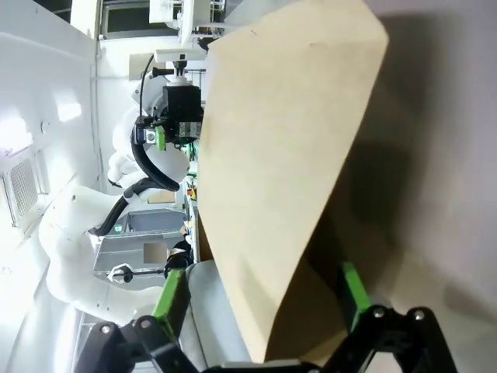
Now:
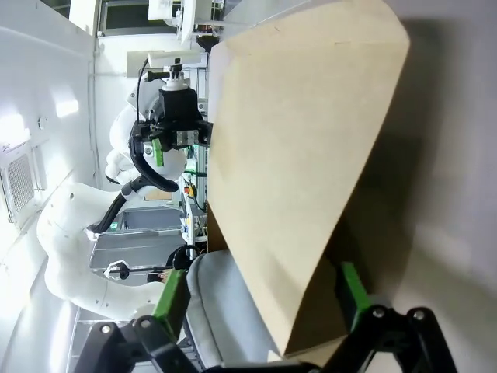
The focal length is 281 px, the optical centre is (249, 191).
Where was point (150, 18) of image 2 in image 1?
[151, 20]
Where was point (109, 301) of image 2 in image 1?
[110, 304]
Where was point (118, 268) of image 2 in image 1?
[122, 271]
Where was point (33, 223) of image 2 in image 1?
[37, 227]
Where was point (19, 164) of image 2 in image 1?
[22, 168]
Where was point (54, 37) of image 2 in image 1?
[55, 41]
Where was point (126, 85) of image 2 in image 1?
[129, 87]
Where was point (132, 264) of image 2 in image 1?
[136, 267]
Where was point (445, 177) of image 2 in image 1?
[435, 193]
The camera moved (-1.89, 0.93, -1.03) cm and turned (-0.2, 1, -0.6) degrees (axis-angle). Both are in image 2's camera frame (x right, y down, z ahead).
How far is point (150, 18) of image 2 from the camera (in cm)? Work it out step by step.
Same point in image 1: (151, 20)
Lens distortion: too large to triangulate
Depth by eye ≈ 350.2 cm
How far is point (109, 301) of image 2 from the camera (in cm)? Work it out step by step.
Same point in image 1: (110, 304)
Lens distortion: too large to triangulate
Depth by eye ≈ 86.4 cm
